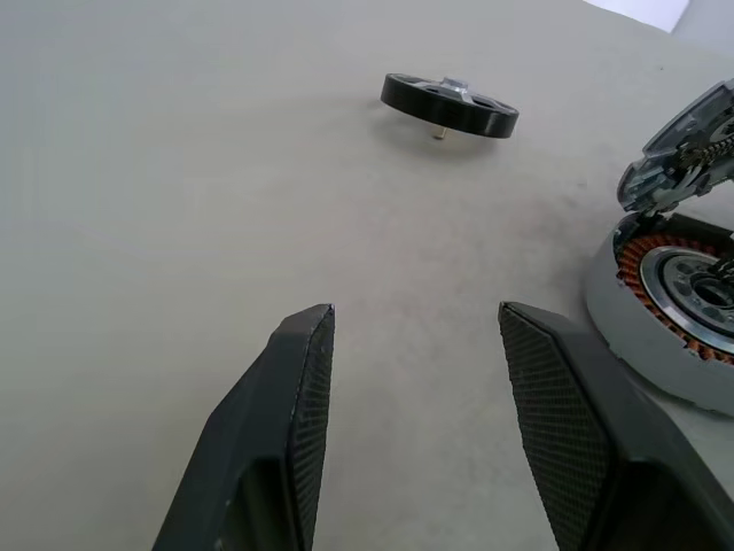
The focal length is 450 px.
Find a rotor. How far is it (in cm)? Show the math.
Pixel: (450, 103)
Opposite edges: (382, 87), (512, 131)
Apparent span = √((512 - 382)² + (131 - 87)²) = 137 px
Real span ≈ 7.7 cm
Distance = focal length · real span / apparent span = 450 · 7.7 / 137 = 25.3 cm
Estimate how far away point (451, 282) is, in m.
0.19
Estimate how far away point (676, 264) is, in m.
0.19
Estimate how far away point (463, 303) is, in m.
0.18
